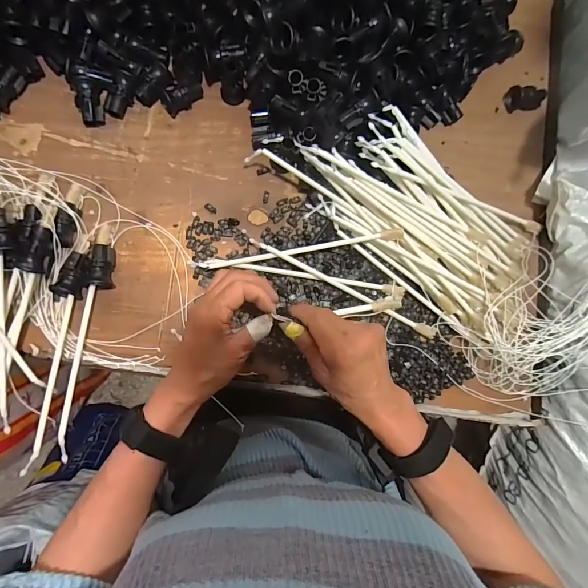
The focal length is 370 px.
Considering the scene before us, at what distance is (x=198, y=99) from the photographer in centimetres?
44.7

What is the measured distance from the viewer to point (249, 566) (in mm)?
203

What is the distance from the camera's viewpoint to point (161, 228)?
1.396 ft

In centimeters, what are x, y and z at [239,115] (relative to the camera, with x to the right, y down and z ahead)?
(-6.7, -22.0, 45.8)

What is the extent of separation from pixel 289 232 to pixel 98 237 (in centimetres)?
21.2

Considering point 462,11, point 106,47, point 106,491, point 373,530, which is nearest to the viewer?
point 373,530

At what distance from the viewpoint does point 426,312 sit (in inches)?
17.73

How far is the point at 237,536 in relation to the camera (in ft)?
0.72

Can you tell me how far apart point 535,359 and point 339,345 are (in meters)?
0.27

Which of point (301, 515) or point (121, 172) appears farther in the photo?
point (121, 172)

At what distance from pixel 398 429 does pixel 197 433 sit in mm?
174

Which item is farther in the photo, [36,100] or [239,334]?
[36,100]

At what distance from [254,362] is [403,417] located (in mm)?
169

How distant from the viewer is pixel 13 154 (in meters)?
0.41

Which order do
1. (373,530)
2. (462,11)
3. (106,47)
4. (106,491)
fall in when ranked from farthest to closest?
(462,11)
(106,47)
(106,491)
(373,530)

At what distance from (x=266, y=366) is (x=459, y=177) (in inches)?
13.82

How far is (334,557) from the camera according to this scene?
0.21 metres

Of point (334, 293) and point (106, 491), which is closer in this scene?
point (106, 491)

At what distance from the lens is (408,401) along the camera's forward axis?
34.1 centimetres

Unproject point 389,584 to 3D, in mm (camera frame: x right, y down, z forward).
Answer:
(52, 157, 201)

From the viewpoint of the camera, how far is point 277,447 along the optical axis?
1.292 ft

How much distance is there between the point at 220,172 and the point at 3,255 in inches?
9.45

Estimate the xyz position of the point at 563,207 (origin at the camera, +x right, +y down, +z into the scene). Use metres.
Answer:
(0.321, -0.103, 0.441)
